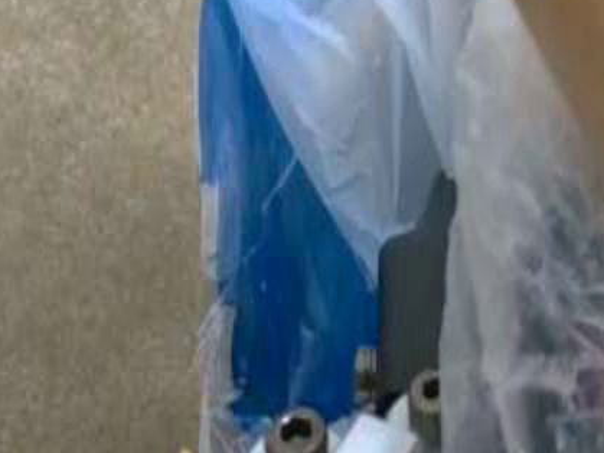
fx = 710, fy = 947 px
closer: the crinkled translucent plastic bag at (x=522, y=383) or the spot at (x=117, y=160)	The crinkled translucent plastic bag at (x=522, y=383).
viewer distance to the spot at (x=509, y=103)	8.7 cm.
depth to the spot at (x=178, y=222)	46.6 cm.
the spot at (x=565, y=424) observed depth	8.7 cm.
